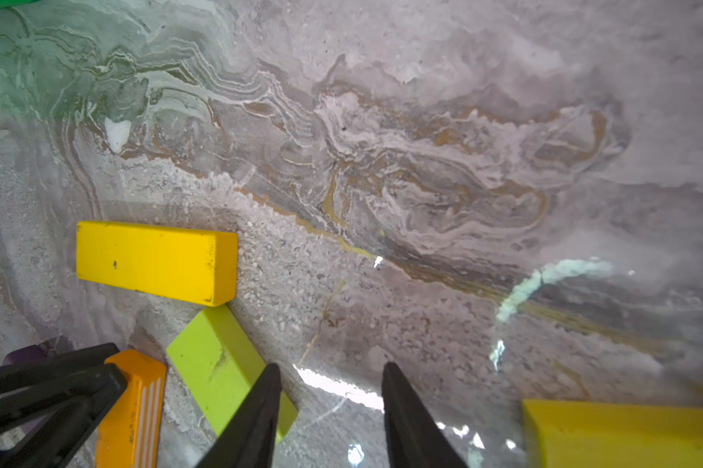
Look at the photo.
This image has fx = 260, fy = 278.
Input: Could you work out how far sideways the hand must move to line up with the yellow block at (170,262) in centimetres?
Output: Left by 7 centimeters.
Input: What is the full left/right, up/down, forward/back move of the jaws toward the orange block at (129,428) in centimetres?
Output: Left by 10 centimeters; down by 6 centimeters; forward by 1 centimeter.
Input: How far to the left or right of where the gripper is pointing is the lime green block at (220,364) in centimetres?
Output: Left by 5 centimeters.
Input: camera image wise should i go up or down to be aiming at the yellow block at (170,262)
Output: Up.
